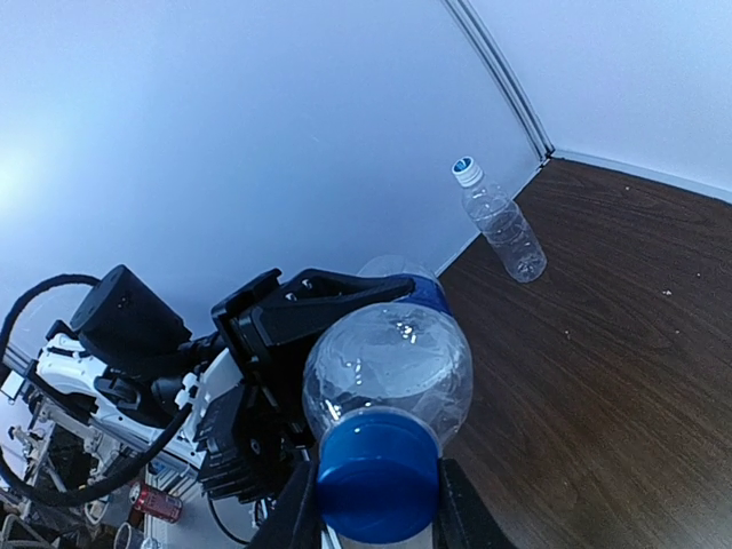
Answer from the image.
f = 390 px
Estimate the distance from the camera to the dark blue cap at (x=378, y=475). Round it.
8cm
Is point (x=424, y=110) at a shallower depth than point (x=607, y=301)? Write 1 for yes and 0 for no.
0
Estimate the distance from the camera to point (x=642, y=376). Round it.
34cm
